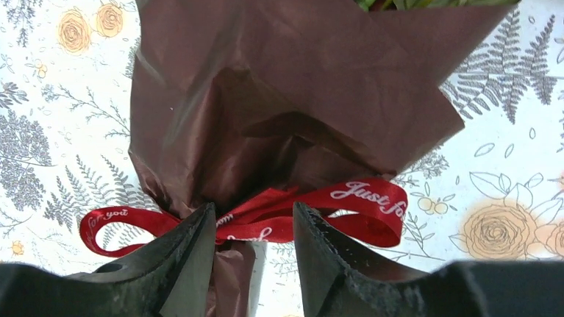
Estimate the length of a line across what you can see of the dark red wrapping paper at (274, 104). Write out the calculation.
True size ≈ 18.7 cm
Opposite edges: (131, 104), (449, 104)
Size in pixels = 449 − 131 = 318 px
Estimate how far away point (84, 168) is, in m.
0.303
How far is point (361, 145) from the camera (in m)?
0.154
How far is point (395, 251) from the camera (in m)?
0.231
